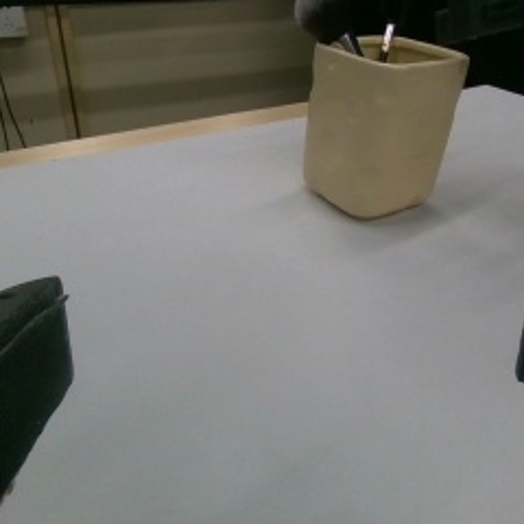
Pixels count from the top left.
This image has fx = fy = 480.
**Give me the longest visible dimension of the cup. (Unit: centimeters)**
13.7 centimeters

**Tell me the width of the cup in the real world. (Unit: centimeters)**
9.6 centimeters

**Estimate how far from the lens the cup is. (Unit: centimeters)**
28.8 centimeters

